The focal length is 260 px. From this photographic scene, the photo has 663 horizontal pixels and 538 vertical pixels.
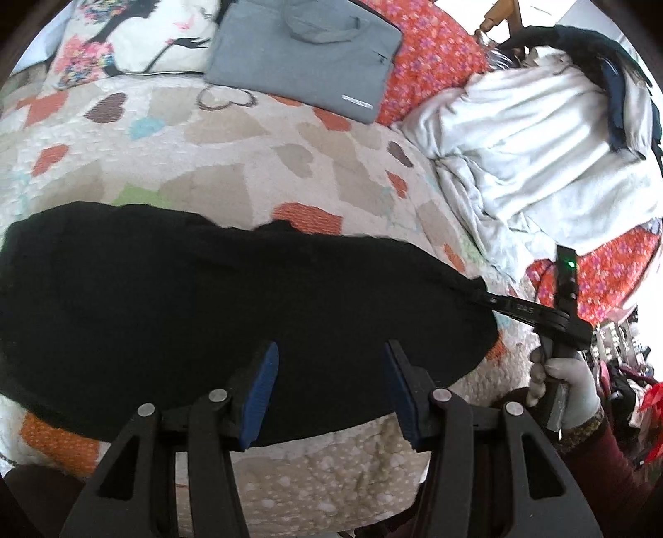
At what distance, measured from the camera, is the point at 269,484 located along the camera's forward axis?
0.14 metres

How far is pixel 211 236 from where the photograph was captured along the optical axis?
0.566 ft

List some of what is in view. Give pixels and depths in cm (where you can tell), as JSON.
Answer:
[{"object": "crumpled white blanket", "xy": [538, 157]}, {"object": "black pants", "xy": [186, 301], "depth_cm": 15.1}, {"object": "grey laptop bag", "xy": [306, 57]}, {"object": "heart-patterned quilt", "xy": [248, 165], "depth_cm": 26.1}, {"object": "red floral cover", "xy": [427, 57]}, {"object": "printed pillow", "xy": [137, 37]}]

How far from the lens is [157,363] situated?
12.6 centimetres

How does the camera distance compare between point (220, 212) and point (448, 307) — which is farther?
point (448, 307)

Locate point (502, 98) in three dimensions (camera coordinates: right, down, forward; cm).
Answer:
(44.8, -46.9, 41.8)

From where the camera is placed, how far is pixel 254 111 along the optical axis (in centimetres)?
32.8

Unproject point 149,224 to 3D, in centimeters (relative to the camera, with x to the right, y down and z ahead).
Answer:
(-13.6, -4.1, 15.3)

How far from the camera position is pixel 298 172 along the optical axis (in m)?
0.30

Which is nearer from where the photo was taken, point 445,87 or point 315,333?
point 315,333

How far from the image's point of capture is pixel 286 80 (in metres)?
0.37

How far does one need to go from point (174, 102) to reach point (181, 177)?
0.19 meters

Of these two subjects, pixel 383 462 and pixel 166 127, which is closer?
pixel 383 462

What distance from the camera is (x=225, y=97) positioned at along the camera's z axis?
31.6 centimetres

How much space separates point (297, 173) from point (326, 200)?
5.1 cm

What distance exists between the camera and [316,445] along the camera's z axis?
164 mm

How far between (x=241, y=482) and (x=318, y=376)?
10.3cm

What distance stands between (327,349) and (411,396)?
0.12m
